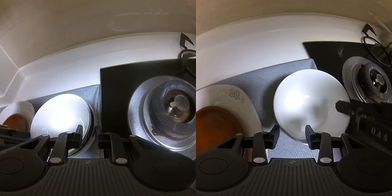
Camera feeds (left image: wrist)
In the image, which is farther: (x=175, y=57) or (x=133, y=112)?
(x=175, y=57)

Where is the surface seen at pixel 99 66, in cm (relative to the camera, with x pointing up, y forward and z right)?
(9.9, 33.7, 0.6)

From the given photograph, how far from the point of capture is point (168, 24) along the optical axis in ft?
0.863

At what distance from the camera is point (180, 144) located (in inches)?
5.61

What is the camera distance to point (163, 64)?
0.276 metres

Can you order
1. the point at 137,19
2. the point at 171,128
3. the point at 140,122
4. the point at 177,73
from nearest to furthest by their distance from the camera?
the point at 171,128
the point at 140,122
the point at 177,73
the point at 137,19

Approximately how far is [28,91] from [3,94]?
11.3 centimetres

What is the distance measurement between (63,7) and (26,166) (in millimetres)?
368

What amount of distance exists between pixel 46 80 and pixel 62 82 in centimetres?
8.4

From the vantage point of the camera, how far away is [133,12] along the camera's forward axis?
0.255 m

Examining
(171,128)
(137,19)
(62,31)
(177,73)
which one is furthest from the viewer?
(62,31)

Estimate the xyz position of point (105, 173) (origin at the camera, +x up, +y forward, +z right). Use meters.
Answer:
(-0.037, 0.045, 0.005)

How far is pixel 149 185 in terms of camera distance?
34mm

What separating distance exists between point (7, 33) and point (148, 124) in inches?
20.60

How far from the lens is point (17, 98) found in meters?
0.366

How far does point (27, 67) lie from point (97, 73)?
31.5cm

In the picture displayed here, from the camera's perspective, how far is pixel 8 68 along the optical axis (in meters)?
0.352

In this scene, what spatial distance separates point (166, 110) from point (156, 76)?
4.91 inches

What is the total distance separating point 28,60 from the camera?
38.3 centimetres

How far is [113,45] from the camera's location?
1.121 feet

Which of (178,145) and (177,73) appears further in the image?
(177,73)

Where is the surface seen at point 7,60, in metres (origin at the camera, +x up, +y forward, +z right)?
(0.169, 0.345, -0.385)

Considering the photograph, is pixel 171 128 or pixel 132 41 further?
pixel 132 41
